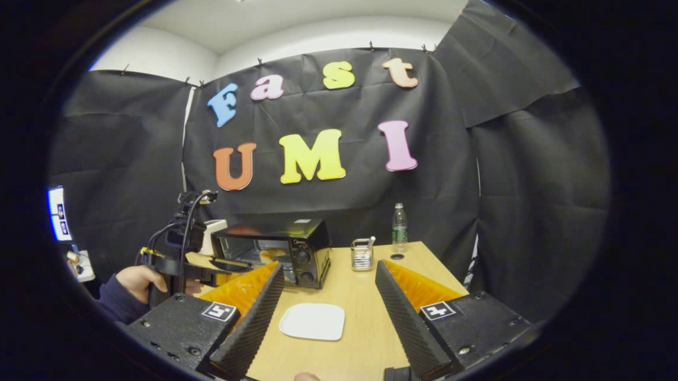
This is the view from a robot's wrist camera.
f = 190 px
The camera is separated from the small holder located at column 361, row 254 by sixty-two centimetres.
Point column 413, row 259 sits sixty-one centimetres from the camera.
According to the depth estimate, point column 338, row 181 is ninety-eight centimetres from the camera.
